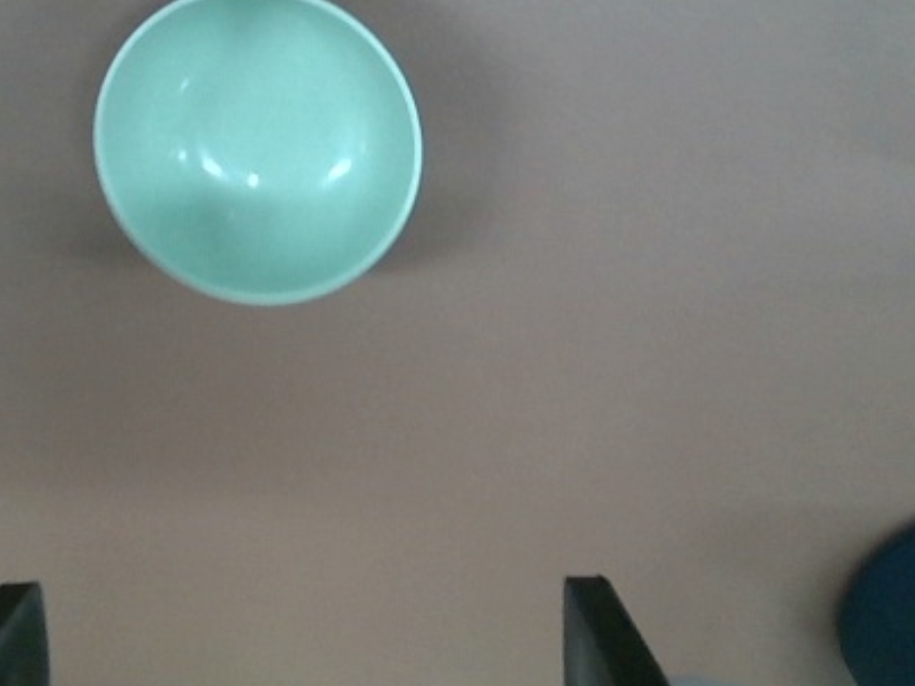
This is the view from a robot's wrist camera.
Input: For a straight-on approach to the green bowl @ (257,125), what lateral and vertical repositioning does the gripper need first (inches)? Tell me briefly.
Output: The offset is 1.4 in to the left and 3.8 in up.
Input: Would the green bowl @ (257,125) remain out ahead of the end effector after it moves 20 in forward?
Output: No
